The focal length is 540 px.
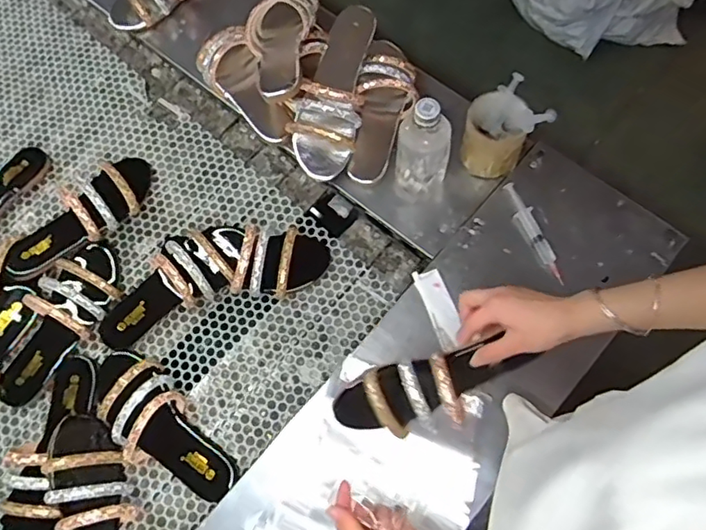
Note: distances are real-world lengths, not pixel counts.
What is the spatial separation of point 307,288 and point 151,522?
0.364 metres

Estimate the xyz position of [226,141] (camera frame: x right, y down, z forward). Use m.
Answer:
(-0.203, -0.198, 0.873)

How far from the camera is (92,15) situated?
0.976 m

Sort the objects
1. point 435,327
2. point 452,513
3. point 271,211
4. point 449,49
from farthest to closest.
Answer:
1. point 449,49
2. point 271,211
3. point 435,327
4. point 452,513

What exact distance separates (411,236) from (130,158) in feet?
1.519

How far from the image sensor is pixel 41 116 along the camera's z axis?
0.911 metres

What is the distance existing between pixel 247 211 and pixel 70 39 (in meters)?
0.487

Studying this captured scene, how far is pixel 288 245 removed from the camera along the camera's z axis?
76.4 centimetres

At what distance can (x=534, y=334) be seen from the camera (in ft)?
1.761

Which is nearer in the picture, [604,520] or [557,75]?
[604,520]

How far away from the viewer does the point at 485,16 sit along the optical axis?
72.95 inches

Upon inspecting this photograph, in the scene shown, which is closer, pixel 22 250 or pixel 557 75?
pixel 22 250

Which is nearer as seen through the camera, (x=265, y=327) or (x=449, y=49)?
(x=265, y=327)

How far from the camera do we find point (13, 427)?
740mm

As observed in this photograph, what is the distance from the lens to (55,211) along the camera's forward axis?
84.9 centimetres

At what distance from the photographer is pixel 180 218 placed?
0.833m

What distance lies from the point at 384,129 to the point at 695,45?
1305 mm

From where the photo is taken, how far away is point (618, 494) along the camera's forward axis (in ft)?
1.020

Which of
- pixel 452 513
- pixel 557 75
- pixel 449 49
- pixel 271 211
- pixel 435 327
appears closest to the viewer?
pixel 452 513

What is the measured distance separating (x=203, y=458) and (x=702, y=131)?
1.822 meters

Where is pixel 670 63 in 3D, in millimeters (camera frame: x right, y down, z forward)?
(969, -613, 1657)

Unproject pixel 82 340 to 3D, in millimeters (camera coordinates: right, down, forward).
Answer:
(-376, 105, 756)

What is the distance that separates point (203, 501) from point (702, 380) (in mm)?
614
